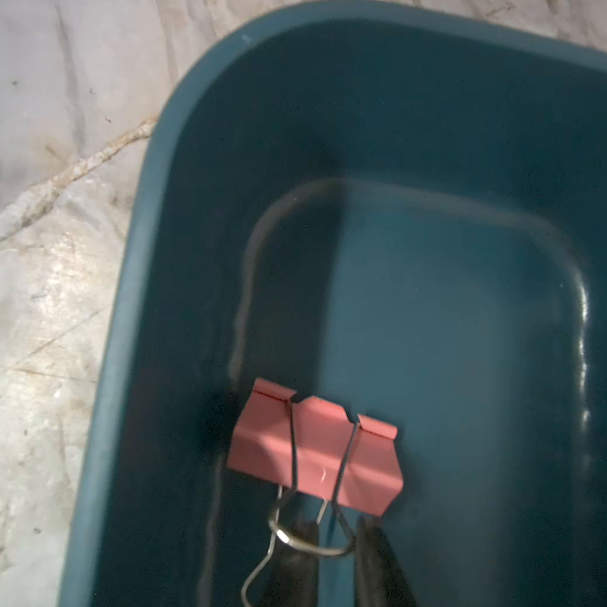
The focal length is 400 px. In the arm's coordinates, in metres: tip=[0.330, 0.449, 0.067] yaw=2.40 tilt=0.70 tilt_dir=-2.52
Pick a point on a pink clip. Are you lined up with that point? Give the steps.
Pink clip: at (258, 453)
Going straight down, the gripper lands at: (324, 508)
Error right in the image ≈ -0.021 m
Error up in the image ≈ 0.015 m
Image right, in the arm's axes = (cos(yaw), sin(yaw)) = (cos(2.40), sin(2.40)) = (-0.737, 0.675)
Image up, in the arm's axes = (-sin(yaw), cos(yaw)) = (-0.675, -0.737)
Move = error right × image right + error up × image up = -0.021 × (-0.737, 0.675) + 0.015 × (-0.675, -0.737) = (0.005, -0.025) m
Goal = tip + move = (0.330, 0.449) + (0.005, -0.025) = (0.335, 0.424) m
Length of the move = √(0.005² + (-0.025)²) = 0.025 m
Lined up (within 0.02 m)? 0.025 ≥ 0.02, so no
